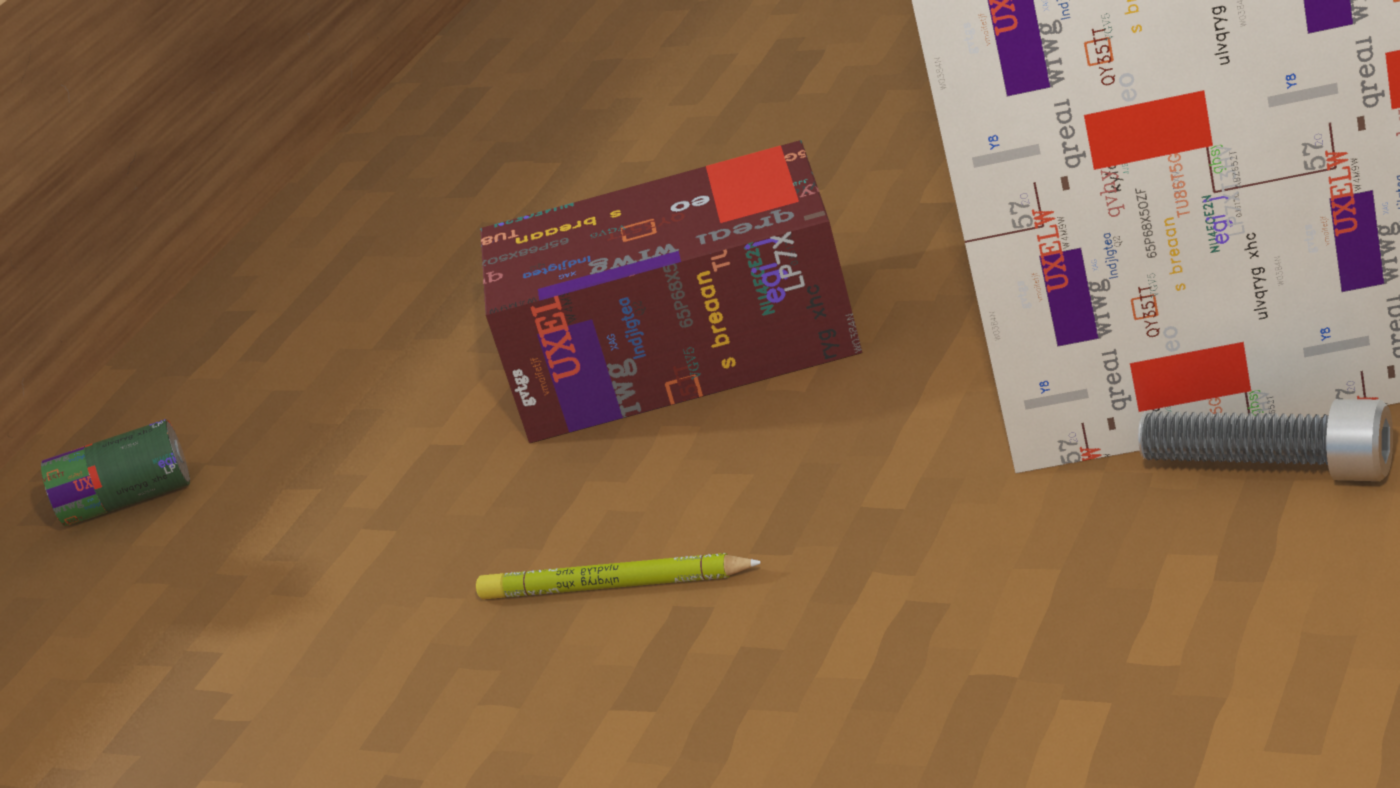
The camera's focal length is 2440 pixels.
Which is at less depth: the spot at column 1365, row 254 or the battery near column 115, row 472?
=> spot at column 1365, row 254
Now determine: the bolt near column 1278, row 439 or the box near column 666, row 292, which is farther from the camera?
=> box
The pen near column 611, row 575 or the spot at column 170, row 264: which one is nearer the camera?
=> pen near column 611, row 575
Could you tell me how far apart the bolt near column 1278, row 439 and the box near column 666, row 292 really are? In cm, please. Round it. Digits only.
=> 28
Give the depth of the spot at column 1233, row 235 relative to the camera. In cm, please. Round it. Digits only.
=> 93
